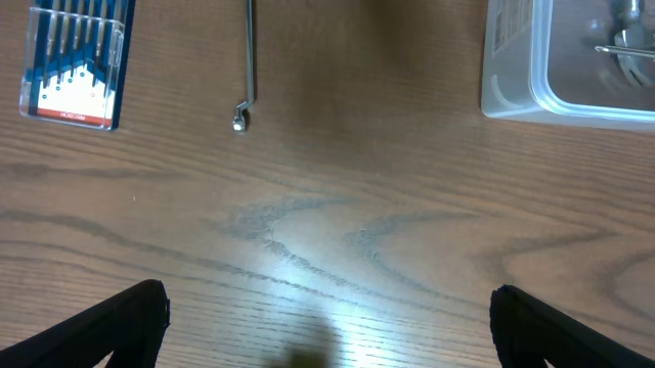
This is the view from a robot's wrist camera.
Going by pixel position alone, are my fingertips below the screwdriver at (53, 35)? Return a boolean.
True.
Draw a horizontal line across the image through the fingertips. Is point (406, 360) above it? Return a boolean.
False.
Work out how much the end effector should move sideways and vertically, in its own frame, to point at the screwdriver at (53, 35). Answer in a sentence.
In the tool frame, pointing the fingers straight at the screwdriver at (53, 35) calls for a shift of 22.4 cm to the left and 6.4 cm up.
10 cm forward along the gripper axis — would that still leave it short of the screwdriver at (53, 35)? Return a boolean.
True
